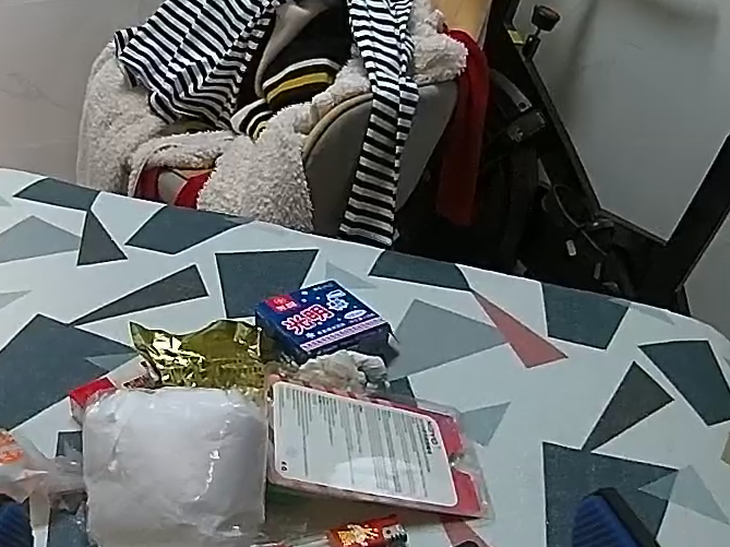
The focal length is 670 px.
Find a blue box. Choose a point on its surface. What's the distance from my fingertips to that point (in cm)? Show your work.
Where the fingertips would meet: pixel (310, 499), depth ≈ 12.9 cm
Blue box: pixel (312, 320), depth ≈ 54.6 cm
Ahead = object depth − fingertip depth = 54.6 − 12.9 = 41.7 cm
Right of the fingertips ≈ 0.5 cm
Down from the fingertips ≈ -3.1 cm
Total distance = √(ahead² + right² + down²) = √(41.7² + 0.5² + (-3.1)²) = 41.8 cm
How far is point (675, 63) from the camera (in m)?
1.16
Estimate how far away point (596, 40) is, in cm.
131.5
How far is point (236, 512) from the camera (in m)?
0.36
